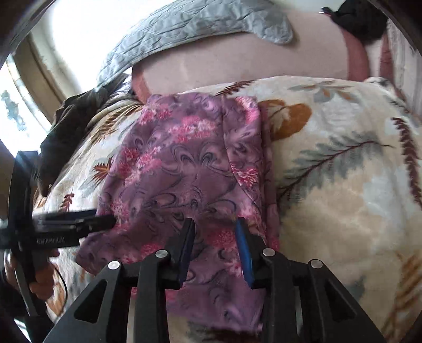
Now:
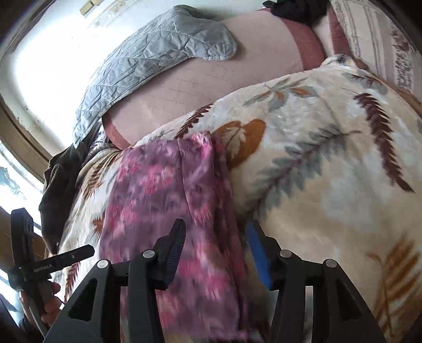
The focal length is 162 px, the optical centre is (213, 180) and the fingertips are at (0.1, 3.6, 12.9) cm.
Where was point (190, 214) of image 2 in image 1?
[232, 173]
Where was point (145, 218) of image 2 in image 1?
[171, 165]
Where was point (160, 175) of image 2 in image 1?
[196, 126]
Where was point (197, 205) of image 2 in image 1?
[241, 164]
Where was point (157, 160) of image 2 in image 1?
[193, 111]
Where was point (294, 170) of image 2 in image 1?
[337, 159]
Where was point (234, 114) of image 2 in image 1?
[278, 94]
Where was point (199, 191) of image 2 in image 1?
[244, 151]
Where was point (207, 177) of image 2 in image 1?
[254, 140]
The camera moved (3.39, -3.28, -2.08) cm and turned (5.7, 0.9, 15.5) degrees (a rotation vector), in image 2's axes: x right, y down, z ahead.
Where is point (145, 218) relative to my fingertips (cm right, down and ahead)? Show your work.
Match in image 1: (171, 165)
Lens distortion: too large to triangulate
Depth ≈ 18.9 cm
Right of the camera ≈ -8.6 cm
Down from the camera ≈ 4.8 cm
Offset = (right, down, depth) − fingertips = (-8.6, 4.8, 18.9) − (0.1, 3.6, 12.9) = (-8.7, 1.2, 6.0) cm
Would closing now pinch that exact spot? no
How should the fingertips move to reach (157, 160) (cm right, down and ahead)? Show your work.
Match in image 1: (193, 111)
Lens distortion: too large to triangulate
Depth ≈ 24.5 cm
Right of the camera ≈ -9.0 cm
Down from the camera ≈ -3.1 cm
Offset = (right, down, depth) − fingertips = (-9.0, -3.1, 24.5) − (0.1, 3.6, 12.9) = (-9.1, -6.7, 11.6) cm
Would closing now pinch that exact spot? no
